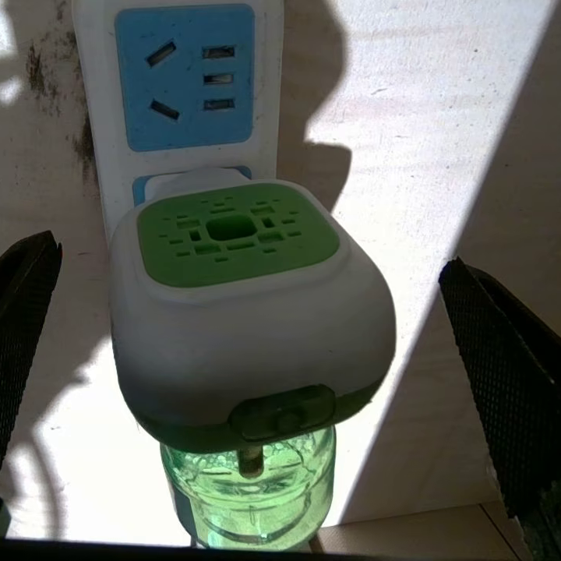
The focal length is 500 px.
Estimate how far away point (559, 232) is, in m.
0.221
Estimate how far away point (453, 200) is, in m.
0.199
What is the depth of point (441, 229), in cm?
20.6
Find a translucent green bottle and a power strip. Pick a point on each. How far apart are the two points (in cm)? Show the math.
Translucent green bottle: pixel (251, 503), depth ≈ 11.8 cm
Power strip: pixel (178, 55), depth ≈ 12.4 cm
Difference in the image plane ≈ 11.0 cm
Depth difference = 12.4 − 11.8 = 0.6 cm
Straight-line distance = √(difference in the image plane² + depth difference²) = √(11.0² + 0.6²) = 11.0 cm
